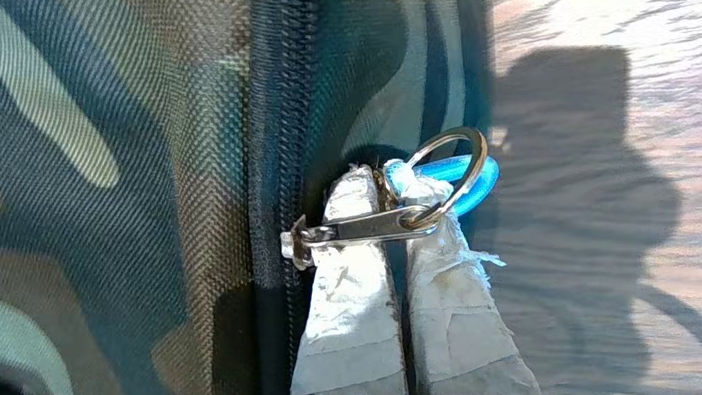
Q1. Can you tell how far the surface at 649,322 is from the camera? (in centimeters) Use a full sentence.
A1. The distance from the camera to the surface at 649,322 is 22.6 centimeters.

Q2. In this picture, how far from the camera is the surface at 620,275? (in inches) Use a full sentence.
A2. From where the picture was taken, the surface at 620,275 is about 8.9 inches away.

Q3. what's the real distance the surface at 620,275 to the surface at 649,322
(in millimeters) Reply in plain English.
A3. Straight-line distance, the surface at 620,275 to the surface at 649,322: 29 millimeters.

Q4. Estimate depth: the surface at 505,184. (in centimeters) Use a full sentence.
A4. The surface at 505,184 is at a depth of 23.6 centimeters.

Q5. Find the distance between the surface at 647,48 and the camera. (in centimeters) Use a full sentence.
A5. The z-distance from the camera to the surface at 647,48 is 19.1 centimeters.

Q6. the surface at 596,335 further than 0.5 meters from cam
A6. no

